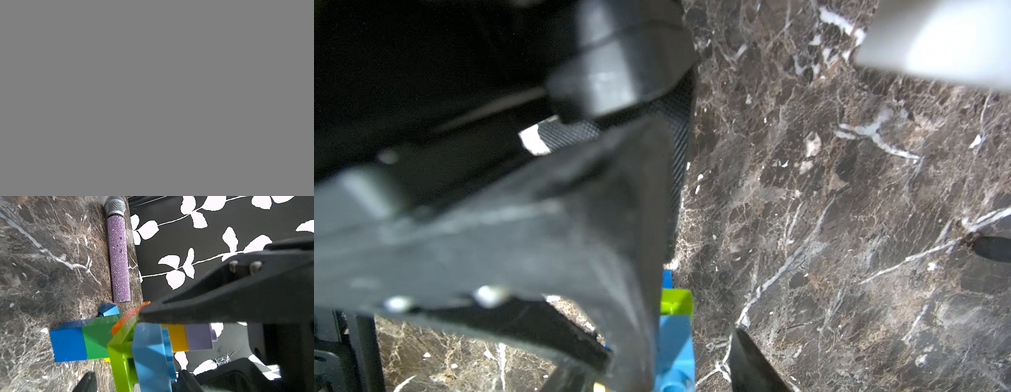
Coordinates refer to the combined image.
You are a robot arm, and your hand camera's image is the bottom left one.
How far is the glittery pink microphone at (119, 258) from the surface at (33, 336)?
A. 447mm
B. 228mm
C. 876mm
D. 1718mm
B.
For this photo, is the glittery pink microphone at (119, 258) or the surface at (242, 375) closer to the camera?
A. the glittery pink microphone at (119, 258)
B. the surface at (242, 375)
B.
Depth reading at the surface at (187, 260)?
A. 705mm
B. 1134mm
A.
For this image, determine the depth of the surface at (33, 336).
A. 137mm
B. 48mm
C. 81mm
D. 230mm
A.
